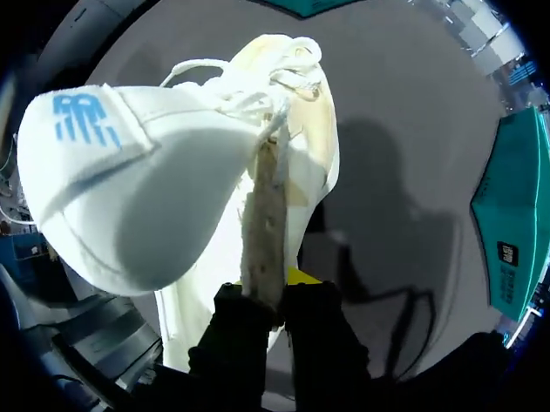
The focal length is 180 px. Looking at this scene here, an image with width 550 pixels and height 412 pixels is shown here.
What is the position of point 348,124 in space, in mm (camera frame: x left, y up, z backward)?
(-87, 95, -192)

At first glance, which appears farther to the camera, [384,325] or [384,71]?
[384,325]

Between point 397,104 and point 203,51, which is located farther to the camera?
point 203,51

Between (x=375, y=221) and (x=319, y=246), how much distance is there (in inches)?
2.89

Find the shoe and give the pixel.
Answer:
(291, 172)

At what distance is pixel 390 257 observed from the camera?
0.639 feet

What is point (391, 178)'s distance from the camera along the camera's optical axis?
18.8cm

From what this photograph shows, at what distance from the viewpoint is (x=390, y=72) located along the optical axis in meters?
0.17

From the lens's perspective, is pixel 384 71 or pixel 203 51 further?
pixel 203 51

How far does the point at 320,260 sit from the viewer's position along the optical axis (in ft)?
0.68

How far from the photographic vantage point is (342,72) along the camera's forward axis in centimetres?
18.6

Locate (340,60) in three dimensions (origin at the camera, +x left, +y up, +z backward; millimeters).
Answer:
(-90, 199, -184)

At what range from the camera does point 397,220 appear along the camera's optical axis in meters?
0.19

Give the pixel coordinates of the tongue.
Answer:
(108, 172)

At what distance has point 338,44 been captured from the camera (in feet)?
0.59

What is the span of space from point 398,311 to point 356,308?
76 millimetres

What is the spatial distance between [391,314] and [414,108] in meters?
0.30

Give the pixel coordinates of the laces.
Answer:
(255,72)

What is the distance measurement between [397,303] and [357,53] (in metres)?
0.37

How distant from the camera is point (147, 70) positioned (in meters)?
0.23
